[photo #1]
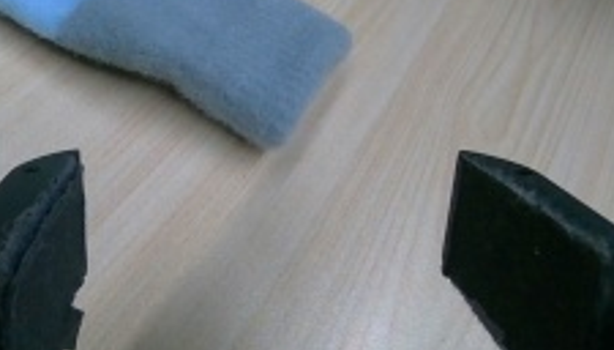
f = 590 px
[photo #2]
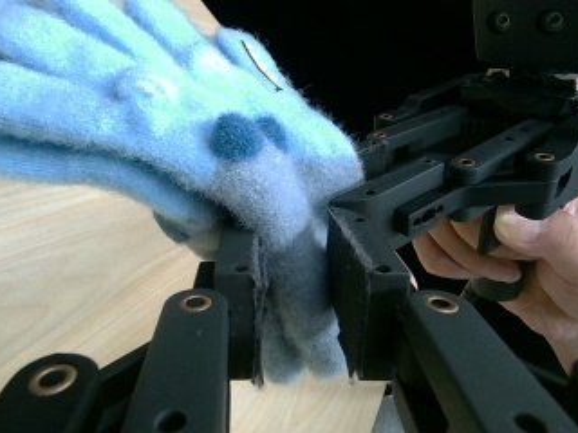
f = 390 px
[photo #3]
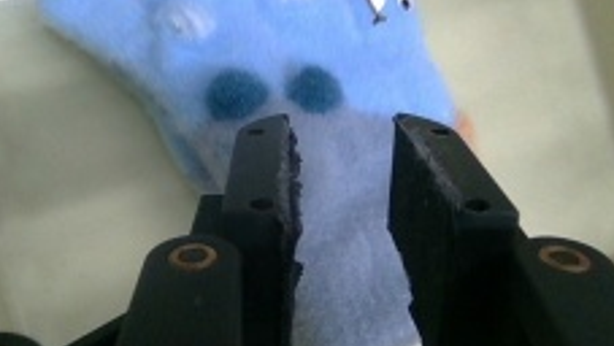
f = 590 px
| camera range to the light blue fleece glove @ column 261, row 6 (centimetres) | 14 |
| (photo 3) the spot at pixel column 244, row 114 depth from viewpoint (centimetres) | 13 |
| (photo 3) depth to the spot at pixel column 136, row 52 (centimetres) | 13 |
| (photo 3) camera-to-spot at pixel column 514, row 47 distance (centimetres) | 19 |
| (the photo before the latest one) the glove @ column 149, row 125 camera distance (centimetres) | 8 |
